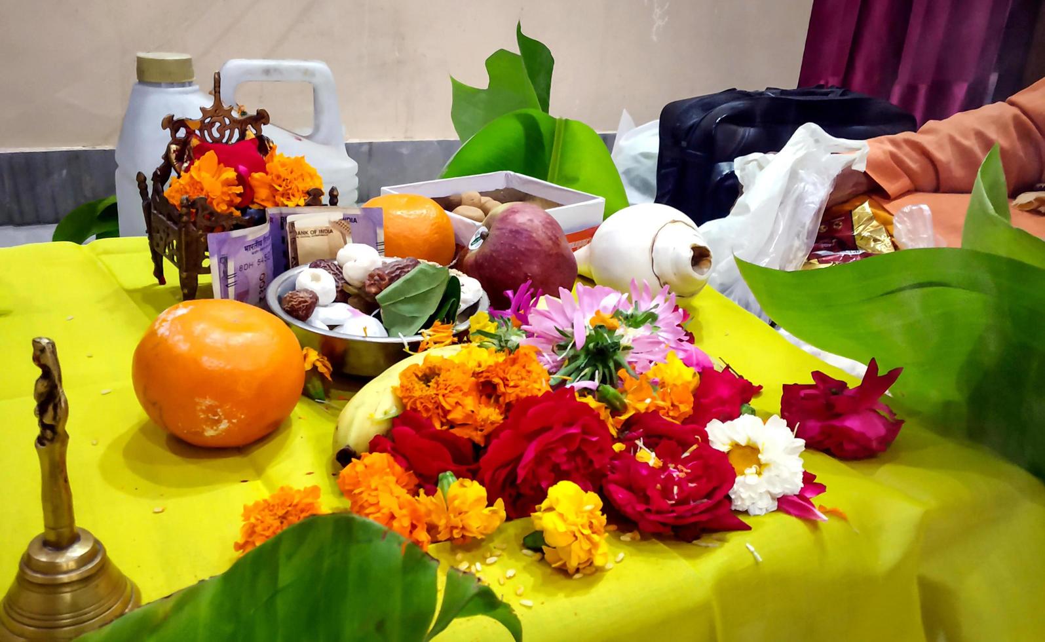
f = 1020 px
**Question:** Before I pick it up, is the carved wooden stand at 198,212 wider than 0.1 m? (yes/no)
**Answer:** Yes

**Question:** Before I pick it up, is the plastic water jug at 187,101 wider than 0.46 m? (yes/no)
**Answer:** No

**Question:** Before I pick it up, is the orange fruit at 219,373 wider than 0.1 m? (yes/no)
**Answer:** No

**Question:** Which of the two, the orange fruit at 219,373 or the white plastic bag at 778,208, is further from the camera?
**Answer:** white plastic bag

